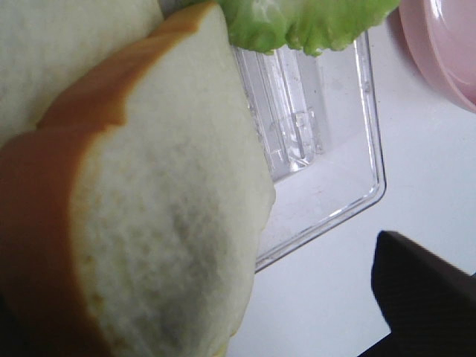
**Question:** For the tool to point directly at the bread slice at (53, 40), does it move up or down in the camera picture?
**Answer:** up

**Question:** How far is the lettuce at (311, 26) from the tool's pointing line, up or down, in the wrist camera image? A rough figure will do.
**Answer:** up 71mm

**Question:** Must the end effector translate rightward to align with the bread slice at (53, 40)? Reply YES or NO.
**Answer:** NO

**Question:** How far does the hand have to reach forward to get level with the lettuce at (311, 26)? A rough figure will do.
**Answer:** approx. 77mm

